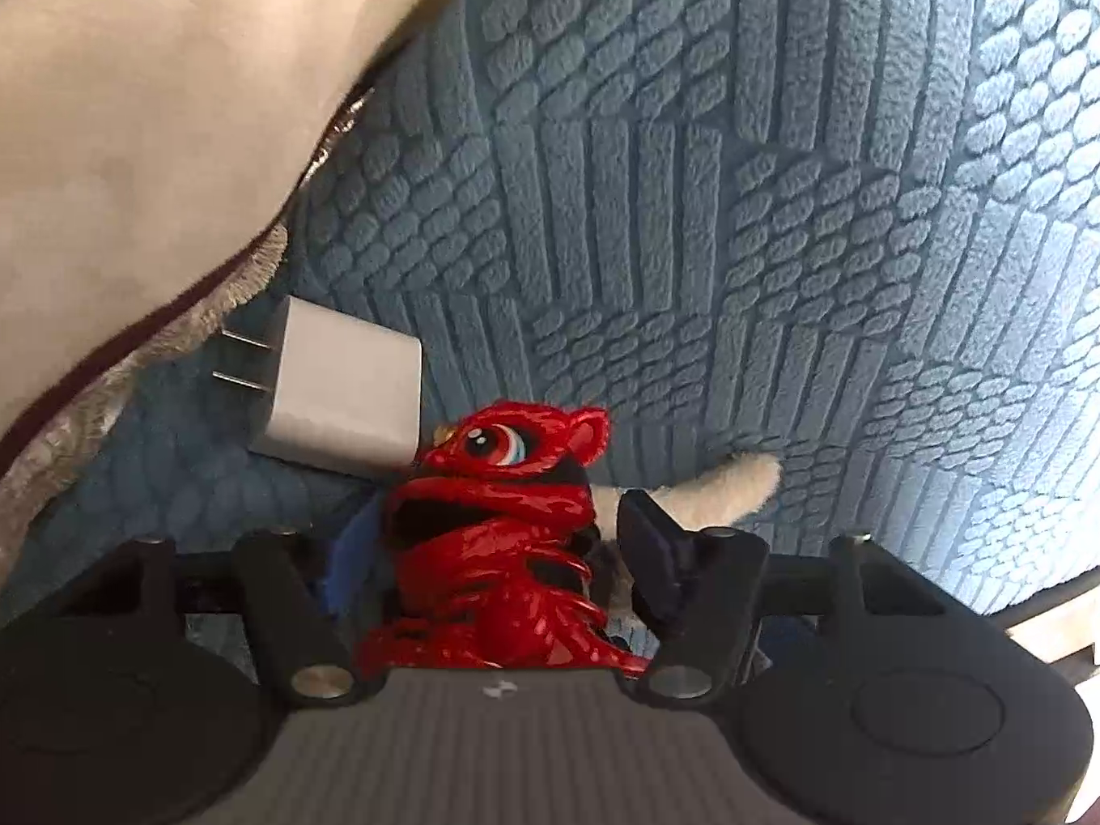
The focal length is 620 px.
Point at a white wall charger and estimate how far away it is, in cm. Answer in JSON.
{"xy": [343, 403], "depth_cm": 15.9}
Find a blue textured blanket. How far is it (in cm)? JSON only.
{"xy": [748, 176], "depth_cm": 13.8}
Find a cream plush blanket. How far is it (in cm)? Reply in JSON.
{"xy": [60, 136], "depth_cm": 4.4}
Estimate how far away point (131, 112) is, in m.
0.053
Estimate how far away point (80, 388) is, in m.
0.088
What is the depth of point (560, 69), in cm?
12.3
